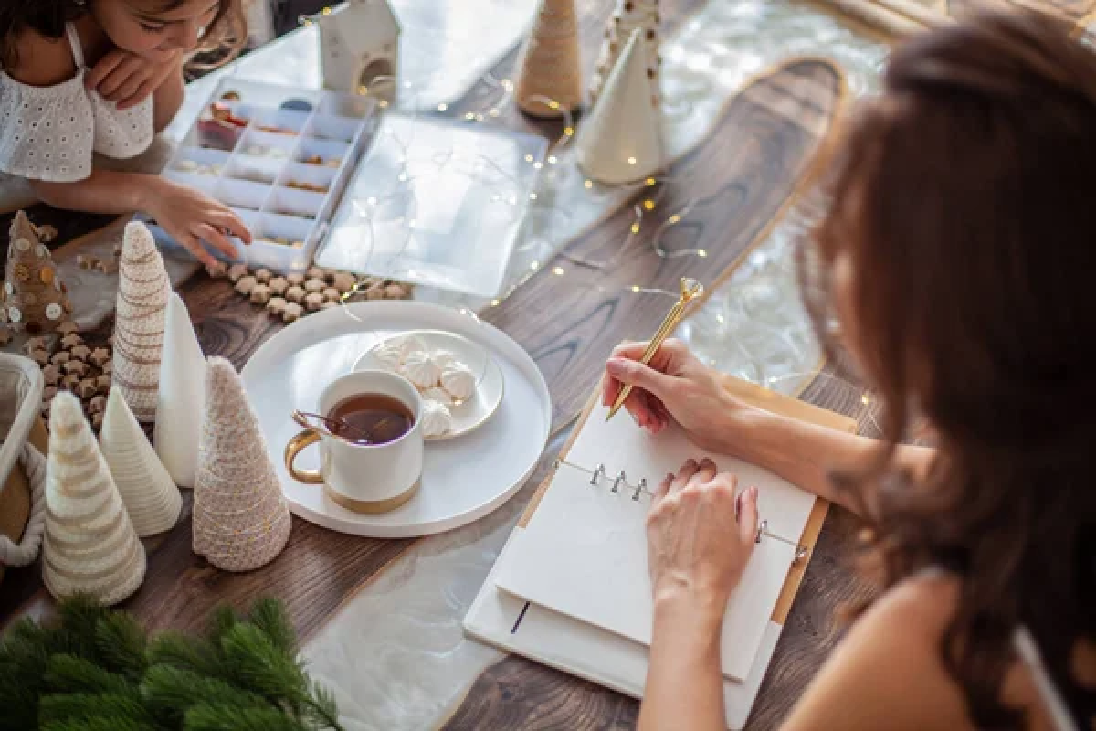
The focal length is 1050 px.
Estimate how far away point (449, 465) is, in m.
1.06
